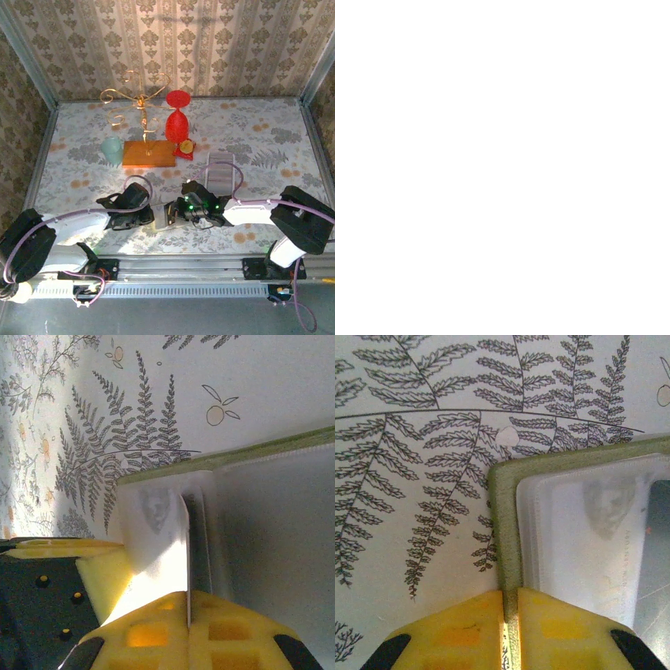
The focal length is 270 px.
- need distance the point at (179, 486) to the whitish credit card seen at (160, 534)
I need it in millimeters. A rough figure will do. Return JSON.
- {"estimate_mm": 30}
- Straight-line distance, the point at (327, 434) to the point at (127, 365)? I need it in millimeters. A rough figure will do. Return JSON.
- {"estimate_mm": 106}
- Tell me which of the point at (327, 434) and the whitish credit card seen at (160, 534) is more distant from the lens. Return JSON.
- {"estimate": "whitish credit card seen at (160, 534)"}
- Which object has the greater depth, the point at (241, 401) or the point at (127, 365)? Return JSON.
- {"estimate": "point at (127, 365)"}
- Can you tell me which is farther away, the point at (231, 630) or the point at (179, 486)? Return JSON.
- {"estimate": "point at (179, 486)"}
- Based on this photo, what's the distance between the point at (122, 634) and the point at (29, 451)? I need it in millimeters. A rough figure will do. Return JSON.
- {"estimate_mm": 252}
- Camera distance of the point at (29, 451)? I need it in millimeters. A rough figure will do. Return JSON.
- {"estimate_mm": 270}
